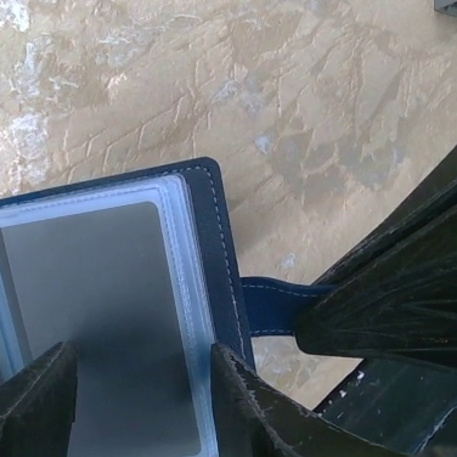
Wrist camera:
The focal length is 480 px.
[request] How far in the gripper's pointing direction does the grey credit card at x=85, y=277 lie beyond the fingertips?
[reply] Roughly 1.7 centimetres
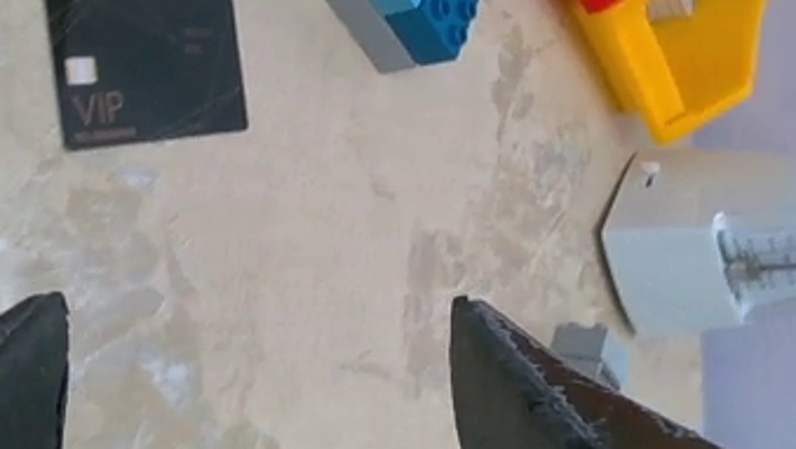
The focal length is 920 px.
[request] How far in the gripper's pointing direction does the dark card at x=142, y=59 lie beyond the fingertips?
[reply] Roughly 16.2 centimetres
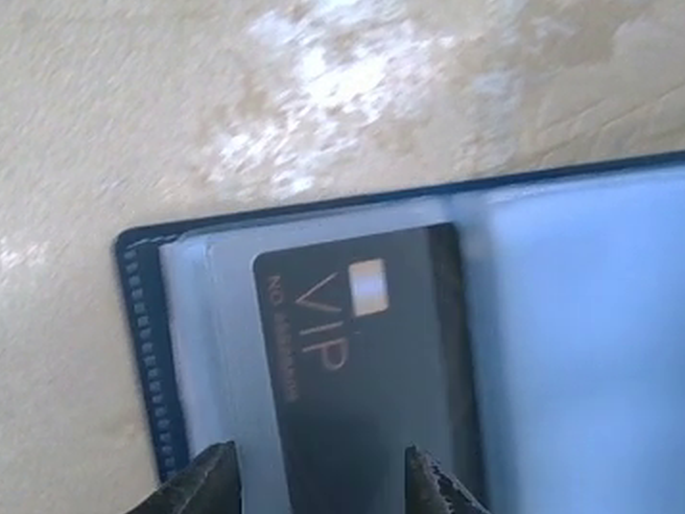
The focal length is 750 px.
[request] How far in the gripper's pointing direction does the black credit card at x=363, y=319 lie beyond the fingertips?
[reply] Roughly 2.9 centimetres
